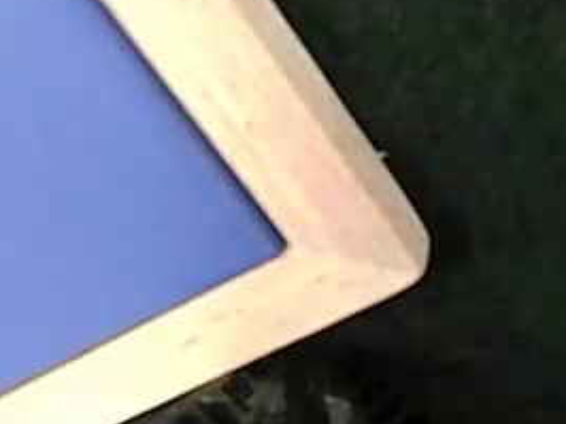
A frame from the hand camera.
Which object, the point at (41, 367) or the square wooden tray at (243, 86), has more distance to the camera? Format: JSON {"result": "point at (41, 367)"}
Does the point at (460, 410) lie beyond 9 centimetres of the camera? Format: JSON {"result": true}
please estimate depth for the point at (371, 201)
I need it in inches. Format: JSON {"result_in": 4.0}
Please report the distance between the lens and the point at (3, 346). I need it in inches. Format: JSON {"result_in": 4.8}
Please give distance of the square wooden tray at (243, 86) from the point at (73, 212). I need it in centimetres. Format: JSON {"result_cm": 2.7}
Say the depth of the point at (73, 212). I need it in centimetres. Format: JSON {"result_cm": 11.1}
